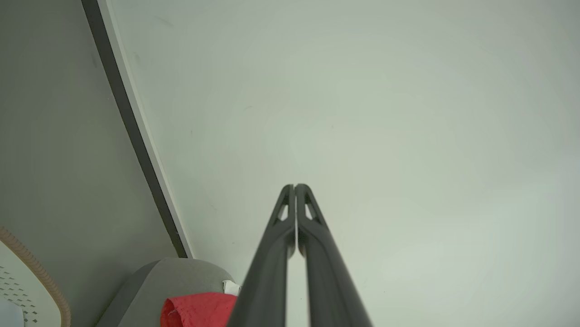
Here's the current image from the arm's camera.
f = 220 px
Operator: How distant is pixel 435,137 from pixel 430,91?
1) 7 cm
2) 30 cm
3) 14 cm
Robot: 3
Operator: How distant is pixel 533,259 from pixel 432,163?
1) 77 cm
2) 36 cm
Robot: 1
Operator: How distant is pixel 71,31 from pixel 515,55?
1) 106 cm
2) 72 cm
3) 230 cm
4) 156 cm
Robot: 1
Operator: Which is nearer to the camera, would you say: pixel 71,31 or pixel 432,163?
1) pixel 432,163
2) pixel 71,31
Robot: 2
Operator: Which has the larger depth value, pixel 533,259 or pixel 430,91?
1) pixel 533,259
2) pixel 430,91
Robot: 1
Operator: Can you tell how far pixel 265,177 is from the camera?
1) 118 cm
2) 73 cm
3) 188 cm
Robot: 2
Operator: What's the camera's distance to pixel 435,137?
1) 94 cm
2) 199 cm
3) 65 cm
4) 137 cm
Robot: 3
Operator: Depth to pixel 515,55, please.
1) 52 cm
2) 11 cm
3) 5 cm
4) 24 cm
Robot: 1
